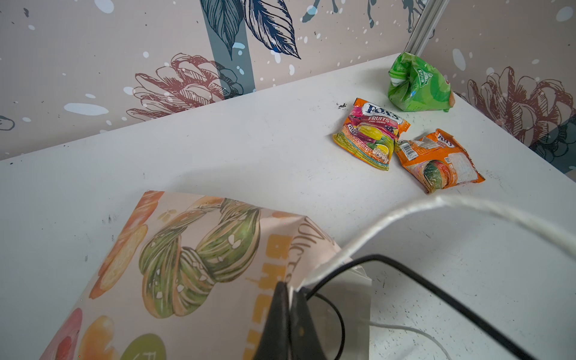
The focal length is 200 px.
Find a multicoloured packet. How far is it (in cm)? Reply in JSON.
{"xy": [373, 126], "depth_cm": 43.8}
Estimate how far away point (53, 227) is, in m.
0.338
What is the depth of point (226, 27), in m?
0.434
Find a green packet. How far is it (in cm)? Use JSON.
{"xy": [421, 90], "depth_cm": 46.3}
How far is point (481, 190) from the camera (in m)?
0.410
